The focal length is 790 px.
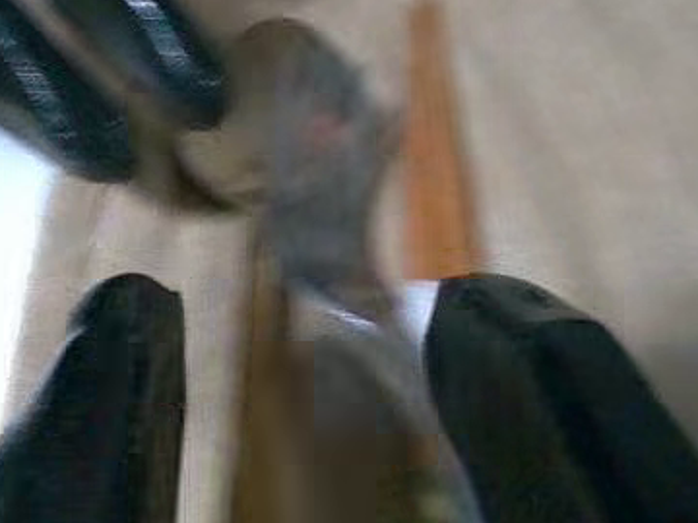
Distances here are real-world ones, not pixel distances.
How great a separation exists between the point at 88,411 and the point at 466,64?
0.459 feet

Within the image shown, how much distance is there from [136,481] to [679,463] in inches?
1.68

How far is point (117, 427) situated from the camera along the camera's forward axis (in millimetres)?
64

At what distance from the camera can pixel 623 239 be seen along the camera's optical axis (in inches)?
5.88

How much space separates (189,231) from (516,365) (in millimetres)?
83

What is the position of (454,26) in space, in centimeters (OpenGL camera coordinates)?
(2.6, 5.8, -19.4)

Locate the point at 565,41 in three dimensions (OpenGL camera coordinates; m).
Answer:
(0.051, 0.053, -0.193)

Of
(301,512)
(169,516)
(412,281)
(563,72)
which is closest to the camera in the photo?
(169,516)

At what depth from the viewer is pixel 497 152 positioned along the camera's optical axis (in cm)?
16.2

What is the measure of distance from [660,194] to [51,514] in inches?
5.31

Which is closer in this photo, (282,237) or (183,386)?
(183,386)

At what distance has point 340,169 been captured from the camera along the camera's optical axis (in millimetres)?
154

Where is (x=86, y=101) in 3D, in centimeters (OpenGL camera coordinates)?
(-4.2, 2.5, -11.9)

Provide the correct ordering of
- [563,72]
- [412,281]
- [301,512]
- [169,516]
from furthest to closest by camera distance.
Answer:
[563,72]
[412,281]
[301,512]
[169,516]

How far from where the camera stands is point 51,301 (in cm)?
13.3

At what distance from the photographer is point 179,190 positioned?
0.151 m

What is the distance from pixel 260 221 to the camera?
145 millimetres

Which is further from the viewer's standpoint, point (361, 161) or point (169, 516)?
point (361, 161)

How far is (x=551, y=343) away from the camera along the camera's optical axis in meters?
0.076

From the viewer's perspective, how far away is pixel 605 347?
0.075 metres

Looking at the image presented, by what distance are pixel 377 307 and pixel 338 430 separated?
2.5cm

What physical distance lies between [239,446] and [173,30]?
7.1 cm

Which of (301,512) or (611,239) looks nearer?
(301,512)
